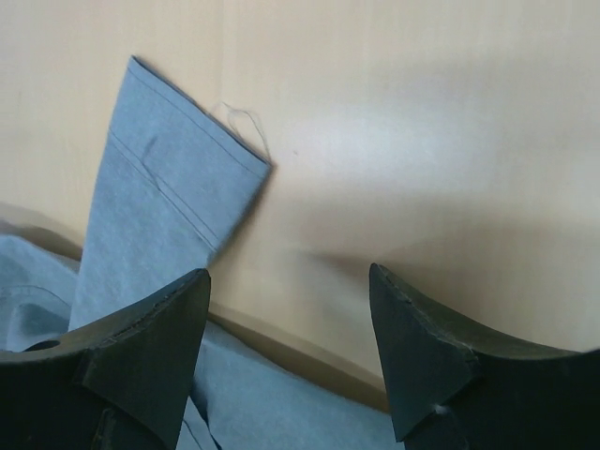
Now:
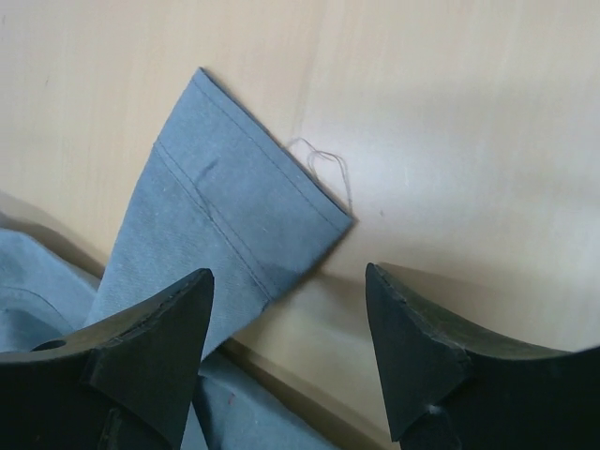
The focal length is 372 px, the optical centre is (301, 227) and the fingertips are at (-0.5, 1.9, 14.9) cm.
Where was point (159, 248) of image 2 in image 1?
[121, 224]
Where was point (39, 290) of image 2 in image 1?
[43, 284]
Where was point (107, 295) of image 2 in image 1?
[86, 273]
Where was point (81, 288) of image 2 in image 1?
[69, 275]
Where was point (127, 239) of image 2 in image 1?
[96, 220]
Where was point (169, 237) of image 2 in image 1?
[127, 212]
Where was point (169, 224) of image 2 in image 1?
[126, 201]
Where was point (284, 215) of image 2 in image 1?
[216, 173]
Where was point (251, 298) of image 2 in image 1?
[198, 252]
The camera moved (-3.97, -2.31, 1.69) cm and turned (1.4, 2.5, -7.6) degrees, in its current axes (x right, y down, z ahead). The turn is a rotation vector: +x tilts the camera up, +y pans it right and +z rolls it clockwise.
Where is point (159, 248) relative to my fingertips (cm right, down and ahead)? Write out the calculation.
Match in image 1: (121, 224)
Lens distortion: small
Without the rotation = (121, 224) rotated by (-1.4, -2.5, 7.6) degrees = (102, 208)
Parallax in x = 102 - 159 = -57 px
Pixels from centre = 102 - 301 = -199 px
Depth = (focal length * move right - pixels from centre * move ahead) / parallax = (372 * (-3.97) - (-199) * 1.69) / (-57) = (-1476.84 - (-336.31)) / (-57) = -1140.53 / (-57) = 20.0 cm
Right of the camera = (x - centre x) * depth / focal length = (159 - 301) * 20.0 / 372 = -7.6 cm
Down from the camera = (y - centre y) * depth / focal length = (248 - 227) * 20.0 / 372 = 1.1 cm
Offset = (right, down, depth) - fingertips = (-7.6, 1.1, 20.0) - (-0.5, 1.9, 14.9) = (-7.1, -0.8, 5.1) cm
Would the fingertips close on that exact spot? no
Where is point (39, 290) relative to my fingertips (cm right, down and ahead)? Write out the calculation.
Match in image 1: (43, 284)
Lens distortion: small
Without the rotation = (43, 284) rotated by (-1.4, -2.5, 7.6) degrees = (11, 258)
Parallax in y = 258 - 290 = -32 px
Pixels from centre = 258 - 227 = 31 px
Depth = (focal length * move down - pixels from centre * move ahead) / parallax = (372 * (-2.31) - 31 * 1.69) / (-32) = (-859.32 - 52.39) / (-32) = -911.71 / (-32) = 28.5 cm
Right of the camera ~ -20.4 cm
Down from the camera ~ 4.9 cm
Offset = (right, down, depth) - fingertips = (-20.4, 4.9, 28.5) - (-0.5, 1.9, 14.9) = (-19.9, 3.0, 13.6) cm
Would the fingertips close on that exact spot? no
